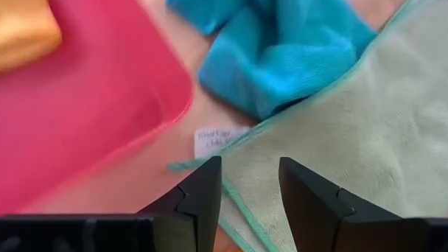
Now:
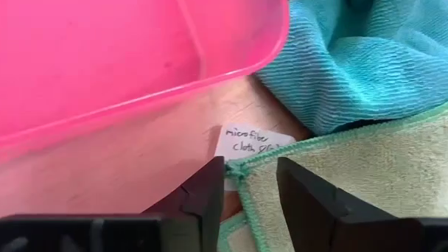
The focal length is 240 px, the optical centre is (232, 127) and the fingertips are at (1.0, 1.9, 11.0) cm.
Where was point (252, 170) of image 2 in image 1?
[225, 158]
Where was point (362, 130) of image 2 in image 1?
[291, 108]
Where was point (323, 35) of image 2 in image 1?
[246, 53]
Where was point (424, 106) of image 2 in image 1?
[326, 82]
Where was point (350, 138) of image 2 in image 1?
[284, 116]
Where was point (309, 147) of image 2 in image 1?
[259, 130]
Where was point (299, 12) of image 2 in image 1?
[224, 44]
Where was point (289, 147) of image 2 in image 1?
[246, 134]
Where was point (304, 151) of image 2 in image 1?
[257, 134]
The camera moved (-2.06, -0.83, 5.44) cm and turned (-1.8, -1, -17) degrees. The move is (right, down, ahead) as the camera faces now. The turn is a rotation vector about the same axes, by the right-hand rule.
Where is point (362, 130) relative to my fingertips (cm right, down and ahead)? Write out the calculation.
Same point in image 1: (291, 108)
Lens distortion: small
Without the rotation = (291, 108) rotated by (1.8, 1, 17) degrees = (300, 119)
Disparity in x = 300 - 362 = -62 px
Pixels from centre = 300 - 232 = 68 px
Depth = (focal length * move right - pixels from centre * move ahead) / disparity = (240 * (-2.06) - 68 * 5.44) / (-62) = (-494.4 - 369.92) / (-62) = -864.32 / (-62) = 13.9 cm
Right of the camera = (x - centre x) * depth / focal length = (362 - 232) * 13.9 / 240 = 7.5 cm
Down from the camera = (y - centre y) * depth / focal length = (130 - 127) * 13.9 / 240 = 0.2 cm
Offset = (right, down, depth) - fingertips = (7.5, 0.2, 13.9) - (1.0, 1.9, 11.0) = (6.5, -1.7, 2.9) cm
Between the fingers? no
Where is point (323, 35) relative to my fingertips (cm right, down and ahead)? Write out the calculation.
Same point in image 1: (246, 53)
Lens distortion: small
Without the rotation = (246, 53) rotated by (1.8, 1, 17) degrees = (273, 53)
Disparity in x = 273 - 323 = -50 px
Pixels from centre = 273 - 232 = 41 px
Depth = (focal length * move right - pixels from centre * move ahead) / disparity = (240 * (-2.06) - 41 * 5.44) / (-50) = (-494.4 - 223.04) / (-50) = -717.44 / (-50) = 14.3 cm
Right of the camera = (x - centre x) * depth / focal length = (323 - 232) * 14.3 / 240 = 5.4 cm
Down from the camera = (y - centre y) * depth / focal length = (35 - 127) * 14.3 / 240 = -5.5 cm
Offset = (right, down, depth) - fingertips = (5.4, -5.5, 14.3) - (1.0, 1.9, 11.0) = (4.4, -7.4, 3.3) cm
Between the fingers? no
